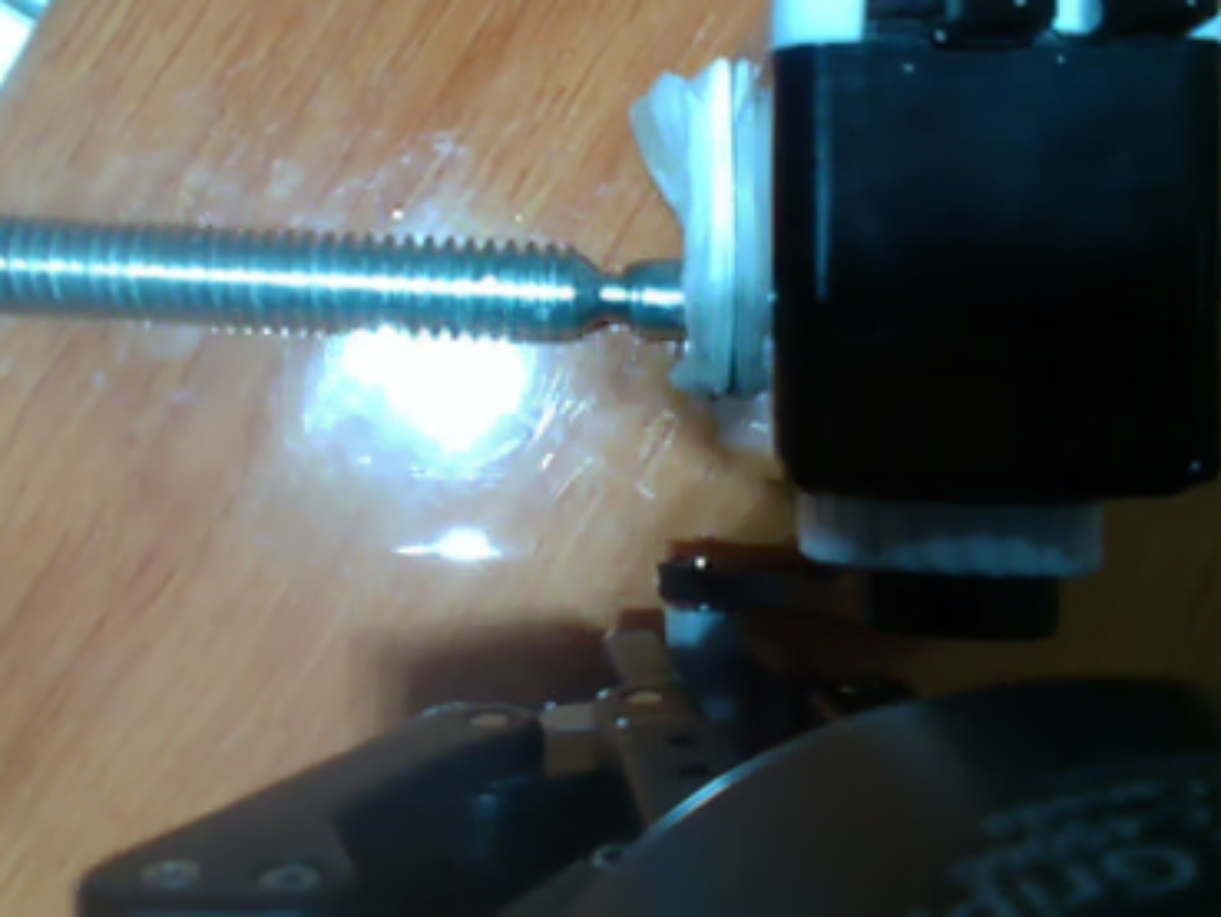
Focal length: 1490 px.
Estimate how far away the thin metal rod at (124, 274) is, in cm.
21.8
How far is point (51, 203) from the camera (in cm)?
24.3
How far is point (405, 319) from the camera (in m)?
0.214
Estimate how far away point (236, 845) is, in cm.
11.1
